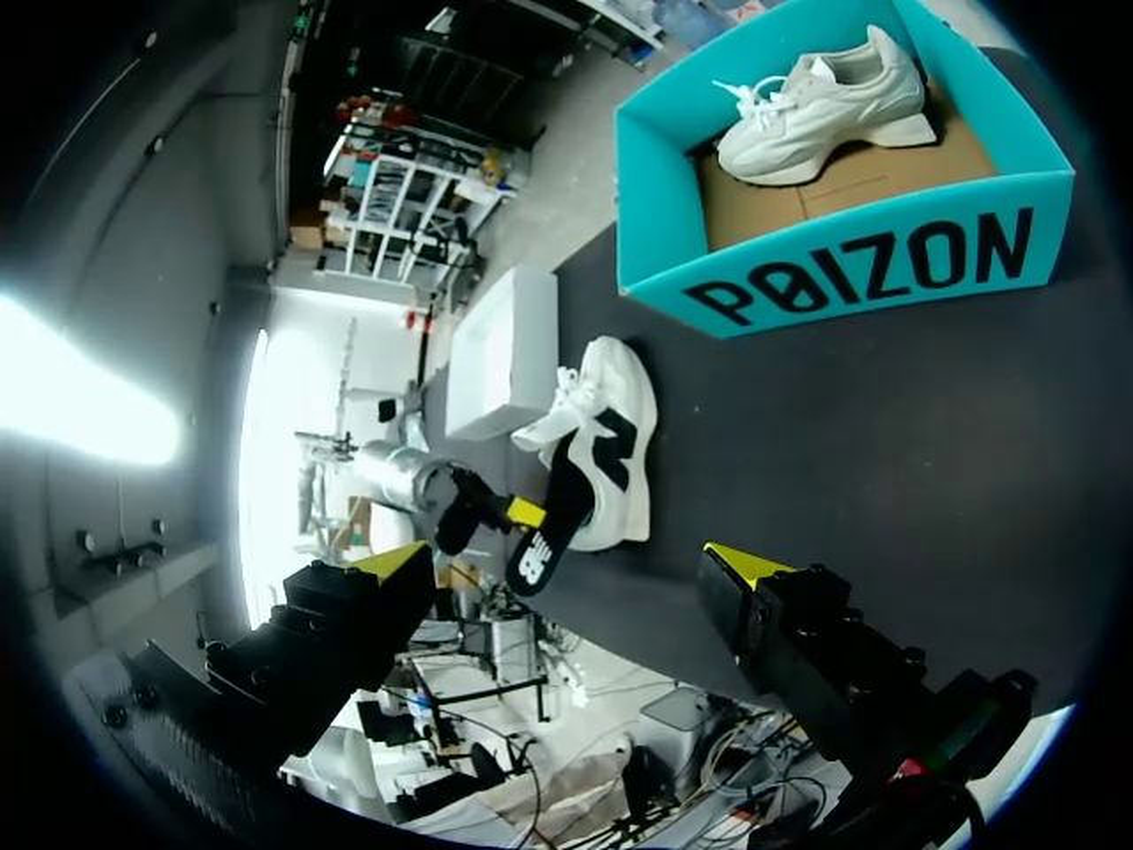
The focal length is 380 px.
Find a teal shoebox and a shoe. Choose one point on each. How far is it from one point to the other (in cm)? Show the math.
Teal shoebox: pixel (816, 239), depth ≈ 18.3 cm
Shoe: pixel (604, 411), depth ≈ 47.1 cm
Gap in the image plane ≈ 15.7 cm
Depth gap = 47.1 - 18.3 = 28.8 cm
Distance = √(gap in the image plane² + depth gap²) = √(15.7² + 28.8²) = 32.8 cm
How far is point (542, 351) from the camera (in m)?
0.676
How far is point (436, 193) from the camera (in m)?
3.149
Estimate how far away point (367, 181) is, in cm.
263.9
